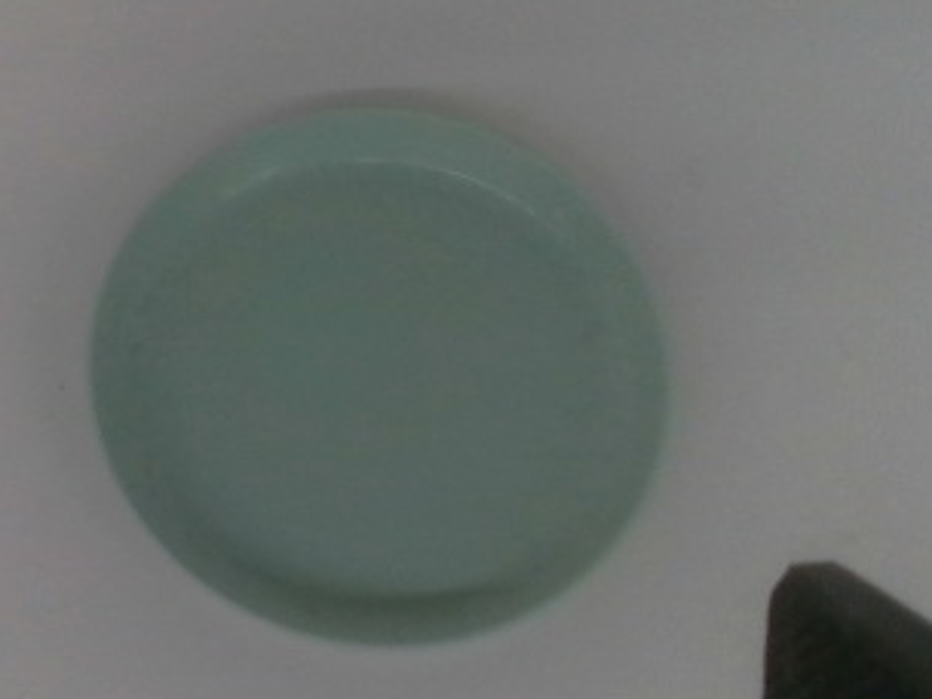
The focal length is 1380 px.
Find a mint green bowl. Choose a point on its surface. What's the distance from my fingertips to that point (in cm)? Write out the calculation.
Where the fingertips would meet: pixel (368, 664), depth: about 11.9 cm
Mint green bowl: pixel (378, 369), depth: about 45.7 cm
Forward = object depth - fingertip depth = 45.7 - 11.9 = 33.8 cm
Right of the fingertips: about 1.4 cm
Down from the fingertips: about -1.6 cm
Distance = sqrt(forward^2 + right^2 + down^2) = sqrt(33.8^2 + 1.4^2 + (-1.6)^2) = 33.9 cm
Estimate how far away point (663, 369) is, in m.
0.451
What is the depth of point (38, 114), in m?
0.499
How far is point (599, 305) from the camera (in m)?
0.467
